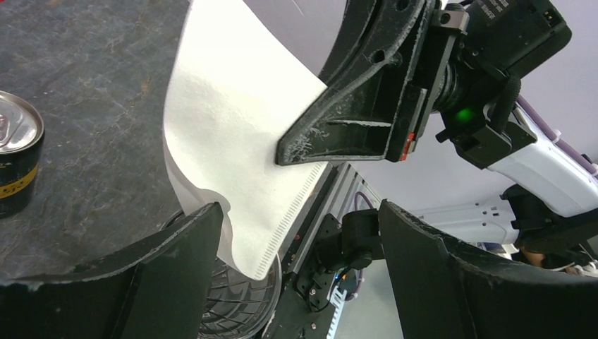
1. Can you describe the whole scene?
A black robotic gripper on a white arm reaches in from the upper right and holds a white, paper-like filter over a dark, round, ribbed object. A dark can stands on the grey surface at the left edge. Two dark gripper fingers show at the bottom, with more robot parts and a pale background on the right.
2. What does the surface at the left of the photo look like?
It is a flat, dark grey surface.
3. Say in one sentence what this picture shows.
A robot gripper holds a white, paper-like coffee filter above a dark, round, ribbed object.
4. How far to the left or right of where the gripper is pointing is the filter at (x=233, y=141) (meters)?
0.03 m to the left
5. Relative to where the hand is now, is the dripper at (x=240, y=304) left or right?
left
